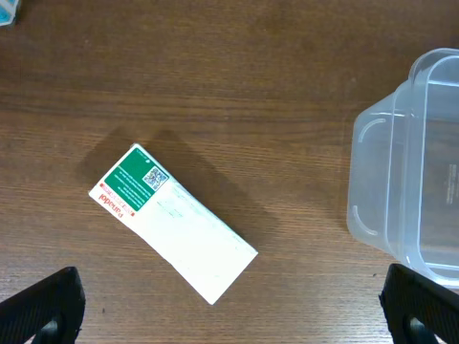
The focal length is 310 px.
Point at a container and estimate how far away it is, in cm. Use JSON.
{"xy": [444, 192], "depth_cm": 27.1}
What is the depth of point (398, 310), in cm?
8.7
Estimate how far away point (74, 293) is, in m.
0.091
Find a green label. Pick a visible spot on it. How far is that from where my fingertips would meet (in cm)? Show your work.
Where the fingertips would meet: at (233, 282), depth ≈ 9.5 cm
Green label: at (138, 177), depth ≈ 22.3 cm
Forward = object depth − fingertip depth = 22.3 − 9.5 = 12.8 cm
Right of the fingertips ≈ -7.0 cm
Down from the fingertips ≈ -3.1 cm
Straight-line distance = √(forward² + right² + down²) = √(12.8² + (-7.0)² + (-3.1)²) = 14.9 cm
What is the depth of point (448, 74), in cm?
18.7
